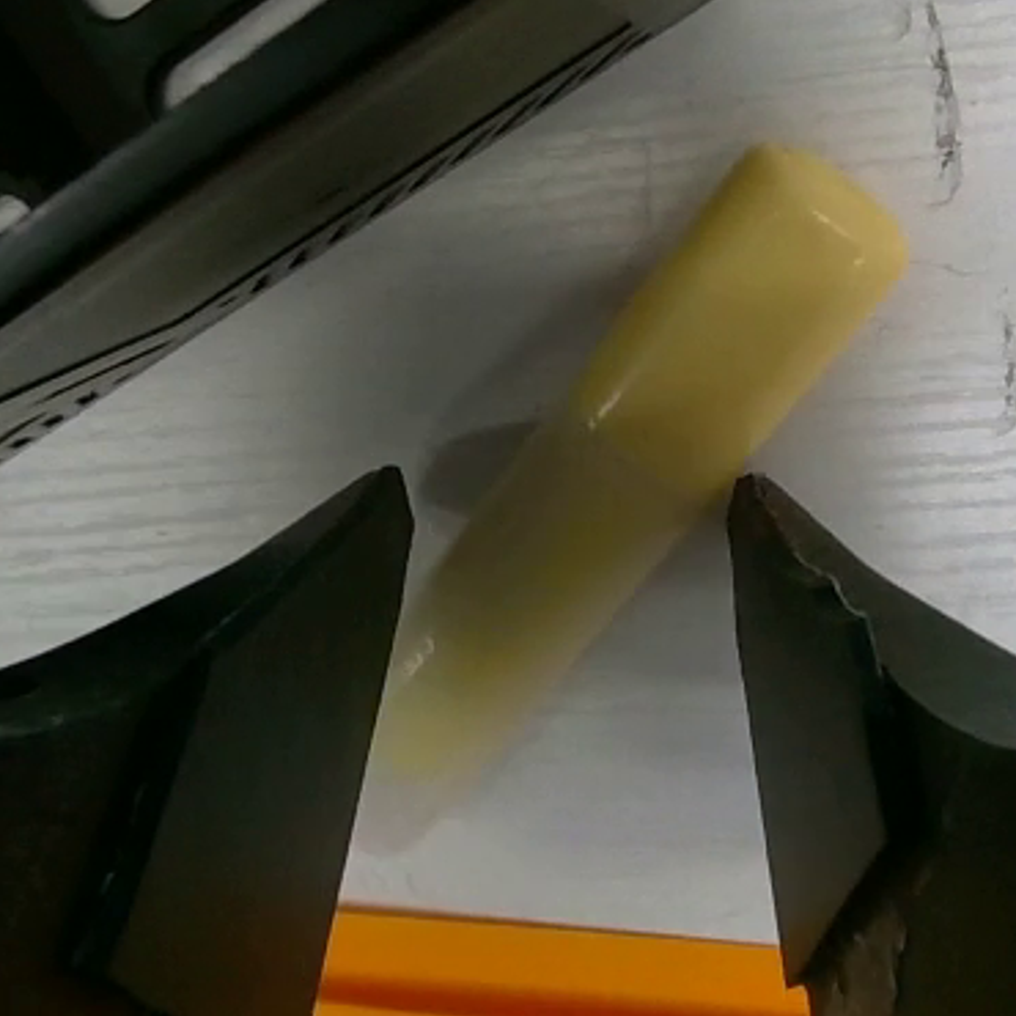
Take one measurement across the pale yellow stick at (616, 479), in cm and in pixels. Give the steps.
True size ≈ 2.3 cm
Opposite edges: (545, 423), (683, 532)
Size in the image = √((683 − 545)² + (532 − 423)²) = 176 px
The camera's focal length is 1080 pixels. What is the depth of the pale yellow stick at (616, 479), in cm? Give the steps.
Depth = focal length × true size / size in the image = 1080 × 2.3 / 176 = 14.1 cm
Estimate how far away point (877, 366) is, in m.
0.143
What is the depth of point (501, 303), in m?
0.146
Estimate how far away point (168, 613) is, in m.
0.095
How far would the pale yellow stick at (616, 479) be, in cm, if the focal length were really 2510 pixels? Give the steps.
Depth = focal length × true size / size in the image = 2510 × 2.3 / 176 = 32.8 cm
